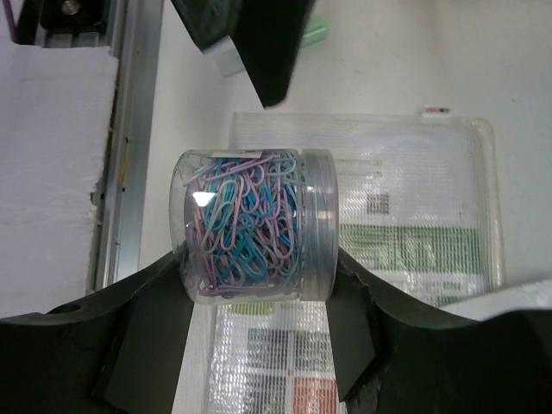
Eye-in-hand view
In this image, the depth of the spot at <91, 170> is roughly 31.7 cm.
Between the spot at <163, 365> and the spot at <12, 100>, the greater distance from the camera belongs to the spot at <12, 100>.
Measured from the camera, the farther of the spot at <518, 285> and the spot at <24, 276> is the spot at <24, 276>.
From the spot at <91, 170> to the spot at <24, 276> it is 10.9 cm.
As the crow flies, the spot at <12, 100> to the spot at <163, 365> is 37.7 cm.
